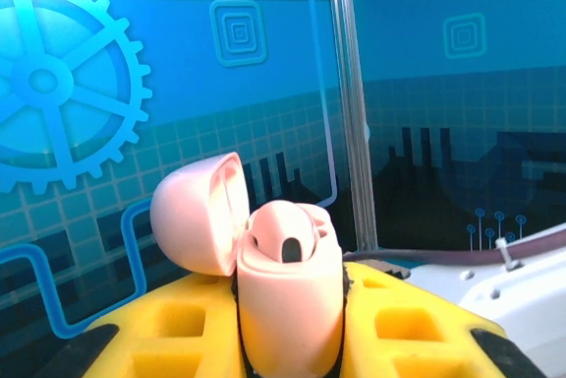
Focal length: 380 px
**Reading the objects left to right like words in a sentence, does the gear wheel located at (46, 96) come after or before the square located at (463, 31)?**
before

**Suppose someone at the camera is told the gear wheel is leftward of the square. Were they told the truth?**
yes

